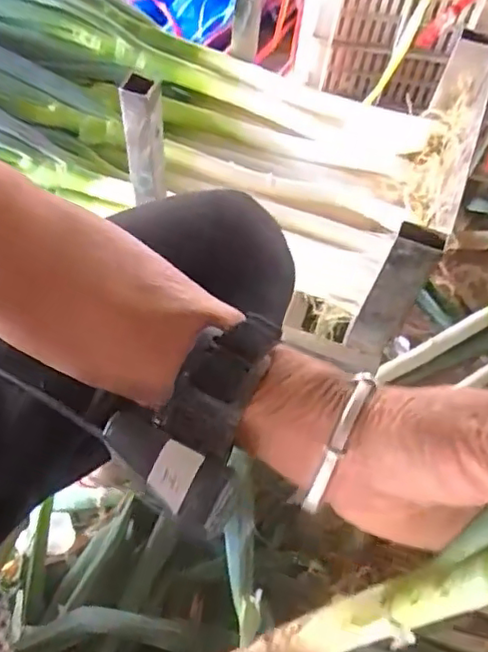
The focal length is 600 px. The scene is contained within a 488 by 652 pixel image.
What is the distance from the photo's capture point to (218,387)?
0.276 metres

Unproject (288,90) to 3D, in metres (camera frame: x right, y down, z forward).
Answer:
(0.046, -0.264, 0.709)

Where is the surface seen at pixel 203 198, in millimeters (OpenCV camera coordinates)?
(-27, -79, 379)

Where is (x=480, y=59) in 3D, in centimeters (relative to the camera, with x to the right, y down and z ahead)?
(23.0, -26.3, 65.3)

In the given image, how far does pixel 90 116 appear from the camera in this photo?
64.2cm

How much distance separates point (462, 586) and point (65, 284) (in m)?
0.224

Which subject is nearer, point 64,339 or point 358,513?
point 358,513

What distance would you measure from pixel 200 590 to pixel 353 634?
365mm

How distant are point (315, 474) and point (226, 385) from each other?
55 mm

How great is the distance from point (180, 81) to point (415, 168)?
27.7 cm

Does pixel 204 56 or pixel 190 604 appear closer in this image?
pixel 190 604

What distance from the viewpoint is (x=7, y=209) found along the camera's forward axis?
0.968 feet

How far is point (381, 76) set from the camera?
88.0 centimetres

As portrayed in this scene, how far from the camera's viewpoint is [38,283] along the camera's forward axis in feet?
0.984

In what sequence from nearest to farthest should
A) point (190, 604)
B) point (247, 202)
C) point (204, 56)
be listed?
point (247, 202)
point (190, 604)
point (204, 56)

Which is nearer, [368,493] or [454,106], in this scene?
[368,493]

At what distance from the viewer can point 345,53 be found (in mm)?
872

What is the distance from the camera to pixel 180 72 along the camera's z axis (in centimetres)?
69.1

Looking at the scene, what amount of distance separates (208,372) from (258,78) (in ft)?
1.716

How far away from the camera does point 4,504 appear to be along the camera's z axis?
0.407m

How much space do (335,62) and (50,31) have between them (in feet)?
1.347

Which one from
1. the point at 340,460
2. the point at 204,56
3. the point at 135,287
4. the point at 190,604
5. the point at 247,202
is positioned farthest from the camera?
the point at 204,56

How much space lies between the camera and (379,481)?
25.9 centimetres
